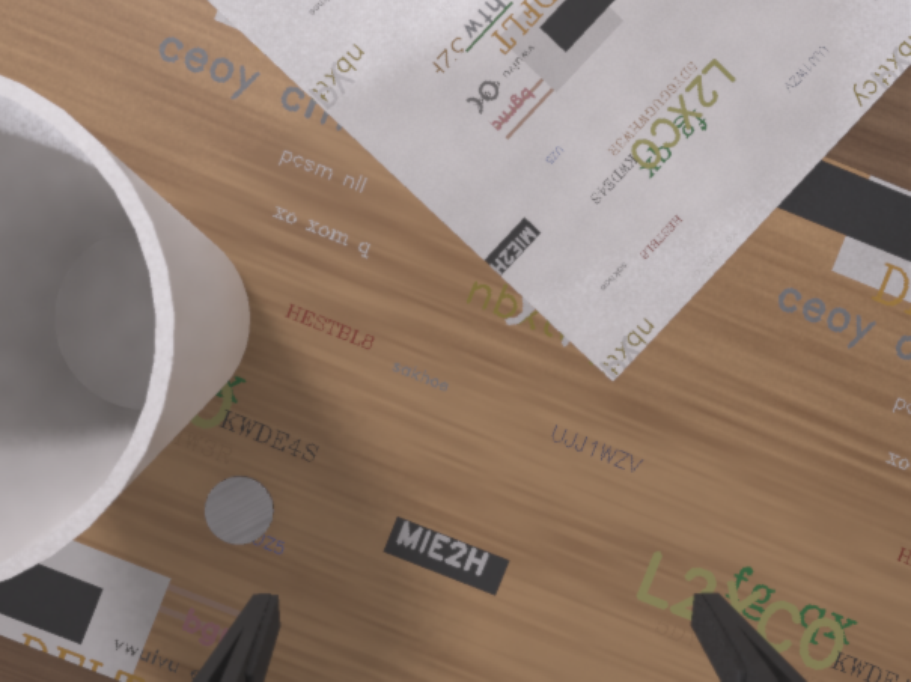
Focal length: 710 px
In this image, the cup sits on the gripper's left.
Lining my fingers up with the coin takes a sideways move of 0.071 meters to the left.
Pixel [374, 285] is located 0.123 meters from the end effector's fingertips.
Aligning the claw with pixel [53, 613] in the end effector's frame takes 0.131 meters to the left and 0.068 meters down.
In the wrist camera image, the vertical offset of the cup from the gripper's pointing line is 0.022 meters up.
